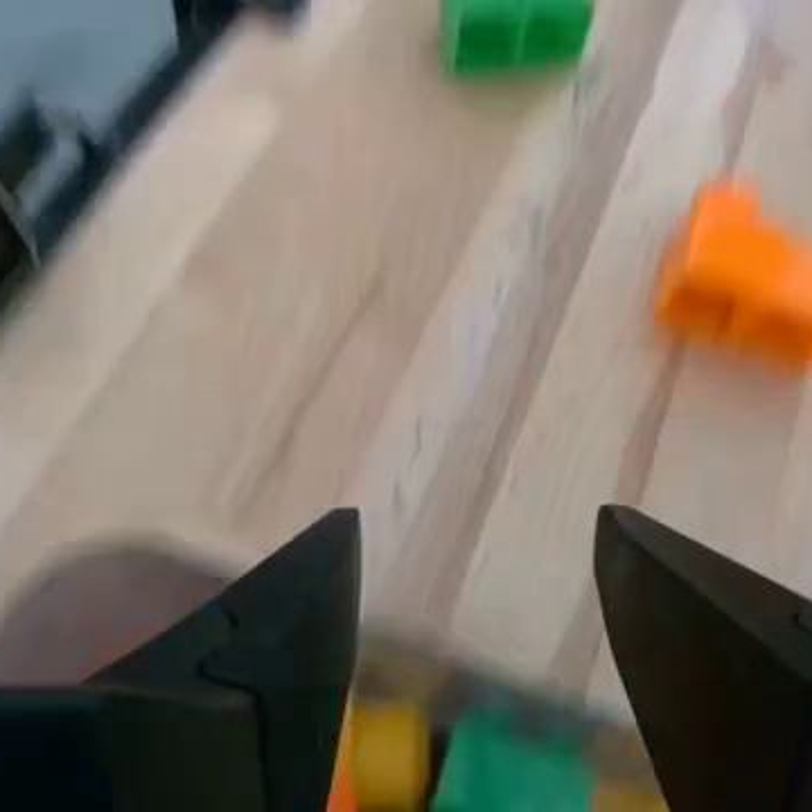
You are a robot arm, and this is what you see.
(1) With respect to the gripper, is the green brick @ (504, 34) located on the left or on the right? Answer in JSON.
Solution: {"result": "right"}
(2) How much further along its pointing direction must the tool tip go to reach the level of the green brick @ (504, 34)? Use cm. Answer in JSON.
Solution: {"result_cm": 26.0}
